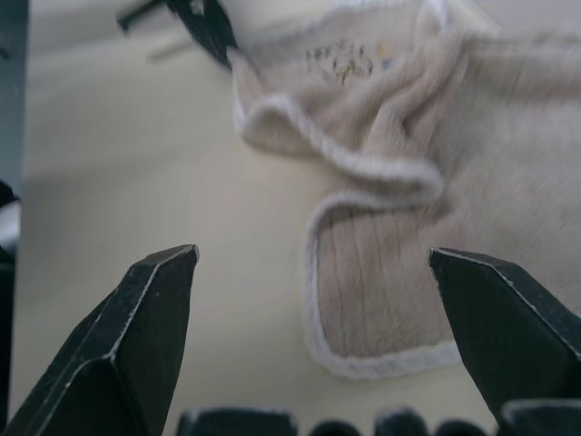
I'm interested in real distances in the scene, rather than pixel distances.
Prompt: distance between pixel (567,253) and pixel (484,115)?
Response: approx. 9.9 centimeters

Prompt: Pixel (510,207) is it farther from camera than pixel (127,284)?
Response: yep

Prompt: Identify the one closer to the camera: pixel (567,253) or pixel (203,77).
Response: pixel (567,253)

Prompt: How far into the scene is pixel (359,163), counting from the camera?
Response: approx. 20.2 centimeters

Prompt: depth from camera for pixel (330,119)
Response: approx. 23.8 centimeters

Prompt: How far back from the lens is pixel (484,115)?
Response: approx. 23.2 centimeters

